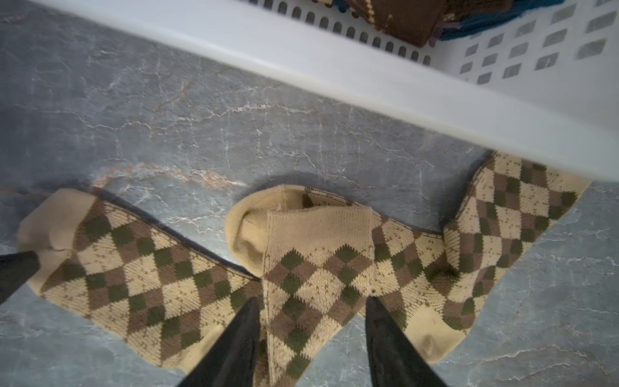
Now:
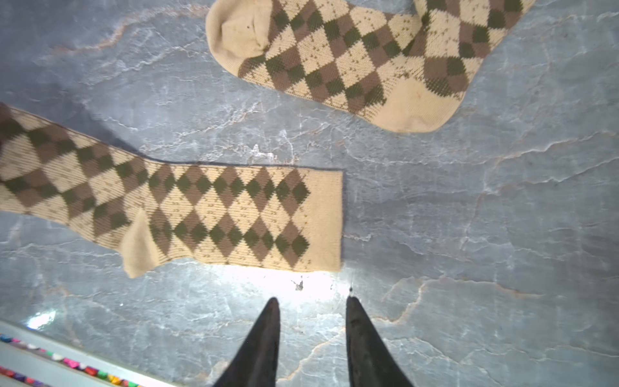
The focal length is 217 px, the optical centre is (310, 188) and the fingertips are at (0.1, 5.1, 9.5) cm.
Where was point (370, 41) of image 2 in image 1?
[398, 262]
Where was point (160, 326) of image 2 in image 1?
out of view
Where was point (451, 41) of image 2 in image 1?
[469, 288]
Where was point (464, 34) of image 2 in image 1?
[478, 276]
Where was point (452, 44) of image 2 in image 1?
[469, 290]
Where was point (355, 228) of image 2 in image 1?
out of view
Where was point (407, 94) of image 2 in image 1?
[425, 318]
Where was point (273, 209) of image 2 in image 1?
out of view
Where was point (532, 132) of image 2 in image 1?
[508, 342]
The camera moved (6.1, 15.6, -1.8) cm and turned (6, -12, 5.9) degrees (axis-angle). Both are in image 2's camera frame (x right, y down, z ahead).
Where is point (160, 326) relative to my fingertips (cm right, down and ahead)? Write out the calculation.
Same point in image 1: out of view, so can't triangulate
Estimated depth: about 18.6 cm
Right of the camera: about -12.9 cm
Down from the camera: about 11.1 cm
From the fingertips = (right, down, depth) - fingertips = (-12.9, 11.1, 18.6) - (0.1, 5.1, 9.5) = (-13.0, 6.0, 9.1) cm
Is that point where the fingertips would close? no
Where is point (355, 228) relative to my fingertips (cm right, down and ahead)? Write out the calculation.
Same point in image 1: out of view, so can't triangulate
Estimated depth: about 16.6 cm
Right of the camera: about 3.4 cm
Down from the camera: about 2.9 cm
From the fingertips = (right, down, depth) - fingertips = (3.4, 2.9, 16.6) - (0.1, 5.1, 9.5) = (3.3, -2.2, 7.1) cm
Is that point where the fingertips would close? no
